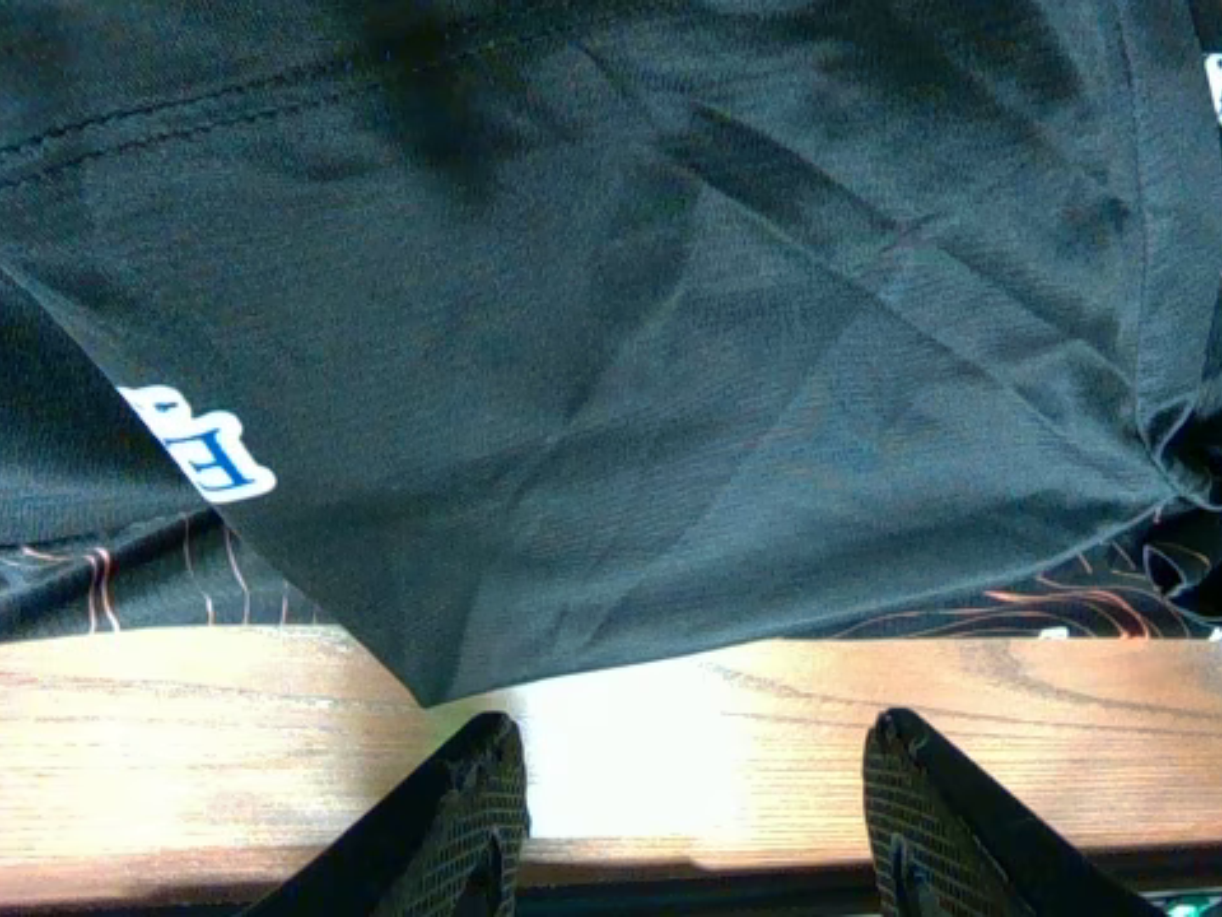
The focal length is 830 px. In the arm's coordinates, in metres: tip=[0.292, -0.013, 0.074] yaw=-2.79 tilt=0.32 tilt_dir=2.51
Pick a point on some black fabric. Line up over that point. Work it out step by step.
Black fabric: pixel (749, 319)
Going straight down, the gripper lands at: (621, 396)
Gap right in the image ≈ 0.023 m
Gap up in the image ≈ 0.012 m
Image right, in the arm's axes = (cos(yaw), sin(yaw)) = (cos(-2.79), sin(-2.79)) = (-0.939, -0.344)
Image up, in the arm's axes = (-sin(yaw), cos(yaw)) = (0.344, -0.939)
Move = gap right · image right + gap up · image up = 0.023 · (-0.939, -0.344) + 0.012 · (0.344, -0.939) = (-0.017, -0.019) m
Goal = tip + move = (0.292, -0.013) + (-0.017, -0.019) = (0.275, -0.032) m
Distance to move = √((-0.017)² + (-0.019)²) = 0.025 m
Lined up already (within 0.02 m)? 0.025 ≥ 0.02, so no
